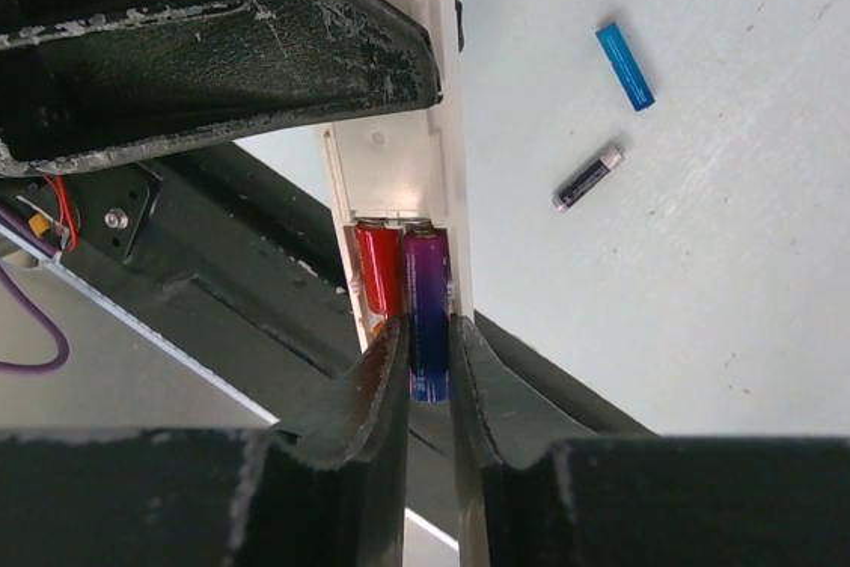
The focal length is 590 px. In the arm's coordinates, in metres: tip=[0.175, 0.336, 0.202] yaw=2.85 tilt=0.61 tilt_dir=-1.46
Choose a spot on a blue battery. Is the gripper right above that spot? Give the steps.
Blue battery: at (611, 36)
Going straight down, the gripper lands at: (429, 325)
Gap right in the image ≈ 0.039 m
Gap up in the image ≈ 0.073 m
Image right, in the arm's axes = (cos(yaw), sin(yaw)) = (cos(2.85), sin(2.85)) = (-0.958, 0.287)
Image up, in the arm's axes = (-sin(yaw), cos(yaw)) = (-0.287, -0.958)
Move = gap right × image right + gap up × image up = 0.039 × (-0.958, 0.287) + 0.073 × (-0.287, -0.958) = (-0.058, -0.059) m
New position = tip + move = (0.175, 0.336) + (-0.058, -0.059) = (0.117, 0.277) m
Length of the move = √((-0.058)² + (-0.059)²) = 0.083 m
Lined up (within 0.02 m)? 0.083 ≥ 0.02, so no
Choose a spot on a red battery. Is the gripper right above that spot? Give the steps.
Red battery: at (379, 243)
Going straight down, the gripper lands at: (429, 325)
Gap right in the image ≈ -0.009 m
Gap up in the image ≈ 0.023 m
Image right, in the arm's axes = (cos(yaw), sin(yaw)) = (cos(2.85), sin(2.85)) = (-0.958, 0.287)
Image up, in the arm's axes = (-sin(yaw), cos(yaw)) = (-0.287, -0.958)
Move = gap right × image right + gap up × image up = -0.009 × (-0.958, 0.287) + 0.023 × (-0.287, -0.958) = (0.002, -0.025) m
New position = tip + move = (0.175, 0.336) + (0.002, -0.025) = (0.177, 0.311) m
Length of the move = √(0.002² + (-0.025)²) = 0.025 m
Lined up (within 0.02 m)? 0.025 ≥ 0.02, so no
